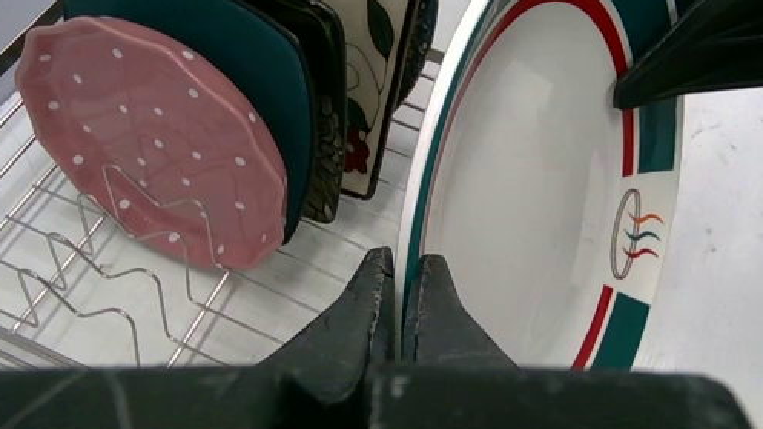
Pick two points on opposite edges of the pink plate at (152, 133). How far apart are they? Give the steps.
True span ≈ 18.9 cm
Edge pixels: (31, 30), (281, 242)
Apparent span = sqrt((281 - 31)^2 + (242 - 30)^2) = 328 px
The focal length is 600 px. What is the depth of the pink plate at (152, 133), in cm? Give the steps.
Depth = focal length * true span / apparent span = 600 * 18.9 / 328 = 34.6 cm
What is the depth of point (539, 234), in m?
0.22
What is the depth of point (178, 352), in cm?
43.0
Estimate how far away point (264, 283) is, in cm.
46.5
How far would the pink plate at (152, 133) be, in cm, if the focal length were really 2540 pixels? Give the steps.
Depth = focal length * true span / apparent span = 2540 * 18.9 / 328 = 146.4 cm
